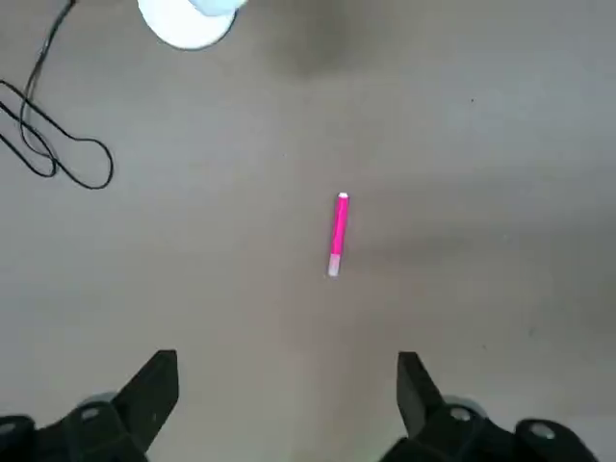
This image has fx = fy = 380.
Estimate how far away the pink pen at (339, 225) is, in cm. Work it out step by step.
Real size ≈ 13.3 cm
Edges: (333, 277), (343, 192)
Size in the image = √((343 - 333)² + (277 - 192)²) = 86 px
Depth = focal length × real size / size in the image = 380 × 13.3 / 86 = 58.8 cm
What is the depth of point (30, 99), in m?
0.55
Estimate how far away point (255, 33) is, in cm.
53.9
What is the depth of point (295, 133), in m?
0.57
